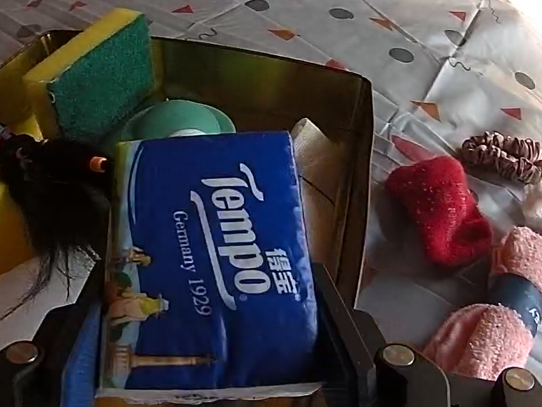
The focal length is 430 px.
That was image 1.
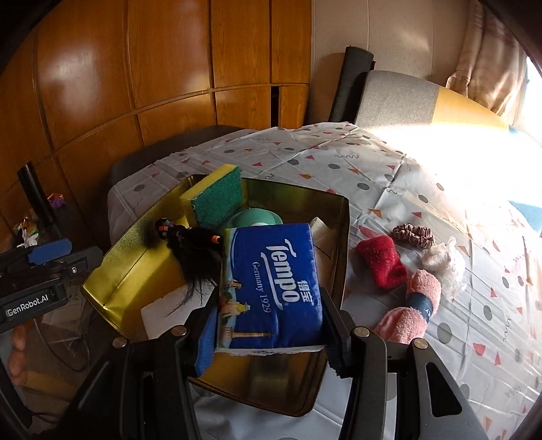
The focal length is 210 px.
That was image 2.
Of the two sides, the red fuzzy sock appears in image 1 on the right.
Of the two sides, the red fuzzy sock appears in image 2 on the right.
